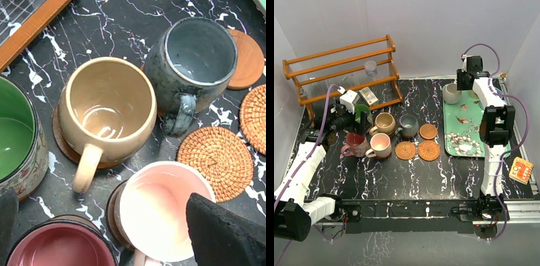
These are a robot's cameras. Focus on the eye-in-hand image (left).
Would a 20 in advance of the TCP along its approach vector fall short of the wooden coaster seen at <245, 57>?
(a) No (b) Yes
(a) No

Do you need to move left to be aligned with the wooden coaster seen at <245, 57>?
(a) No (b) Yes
(a) No

